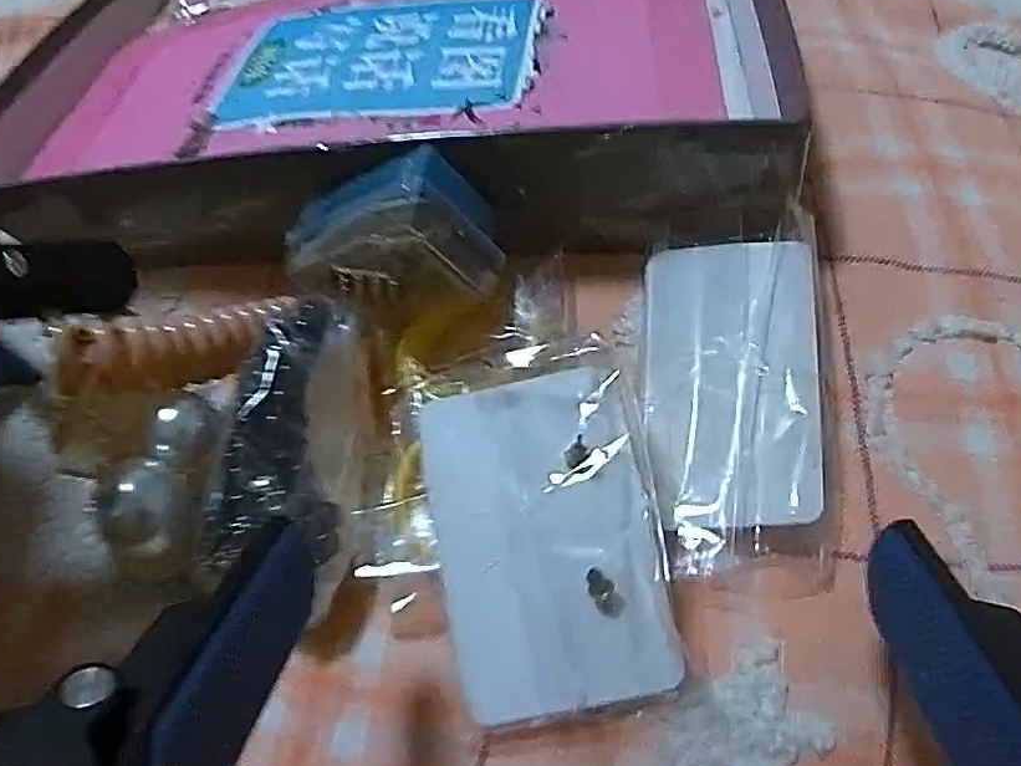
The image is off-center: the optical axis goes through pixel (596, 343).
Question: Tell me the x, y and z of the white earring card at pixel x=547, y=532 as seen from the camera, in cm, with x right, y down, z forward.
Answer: (-0.8, 3.8, 13.5)

